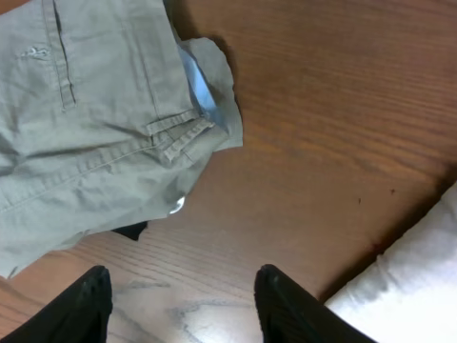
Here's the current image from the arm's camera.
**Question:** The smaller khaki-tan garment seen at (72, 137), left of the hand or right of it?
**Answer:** left

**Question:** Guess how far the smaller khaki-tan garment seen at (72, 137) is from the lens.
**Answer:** 26.7cm

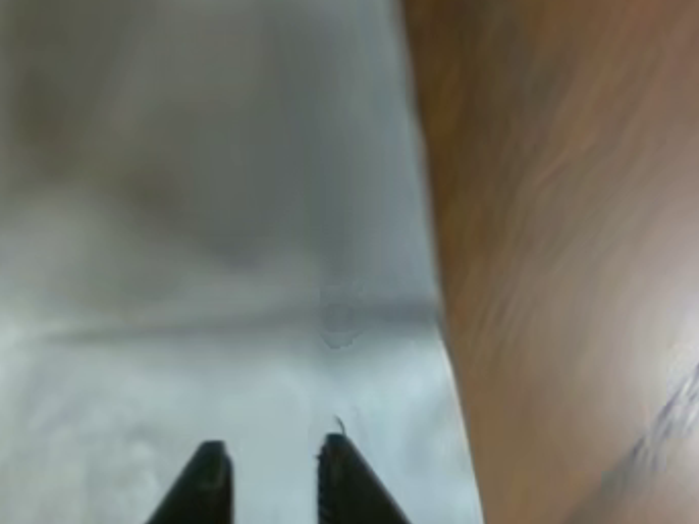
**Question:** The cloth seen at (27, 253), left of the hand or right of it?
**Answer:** left

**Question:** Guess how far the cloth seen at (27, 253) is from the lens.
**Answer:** 14.4cm

